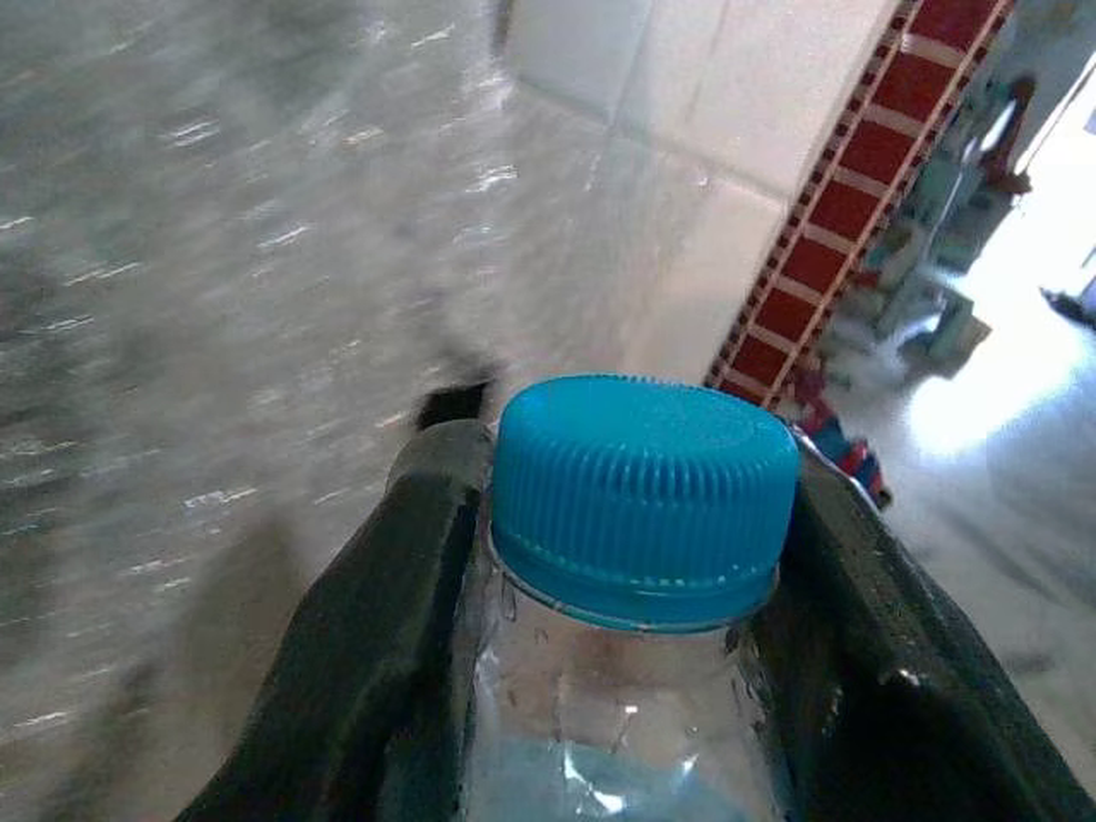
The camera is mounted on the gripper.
- Estimate how far from the lens the blue cap is. I need it in centimetres.
- 5.9 centimetres
- In the real world, how wide is the blue cap (centimetres)?
- 2.9 centimetres
